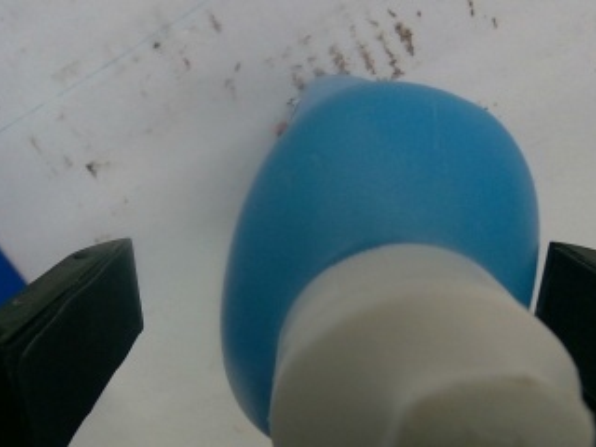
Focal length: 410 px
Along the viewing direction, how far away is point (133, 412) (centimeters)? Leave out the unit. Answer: 27.5
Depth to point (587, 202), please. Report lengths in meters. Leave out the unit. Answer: 0.227
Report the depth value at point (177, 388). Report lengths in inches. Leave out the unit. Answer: 10.6
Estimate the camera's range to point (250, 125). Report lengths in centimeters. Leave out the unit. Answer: 21.6
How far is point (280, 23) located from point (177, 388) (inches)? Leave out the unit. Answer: 9.1
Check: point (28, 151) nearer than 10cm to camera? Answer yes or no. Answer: no
